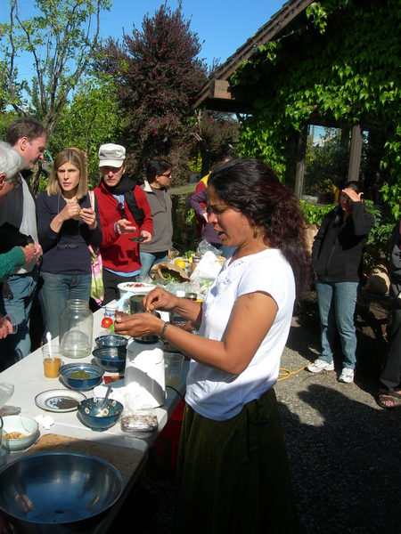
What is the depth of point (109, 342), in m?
2.701
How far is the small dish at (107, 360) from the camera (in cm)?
256.9
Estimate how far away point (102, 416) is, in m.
1.968
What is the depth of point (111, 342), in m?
2.701
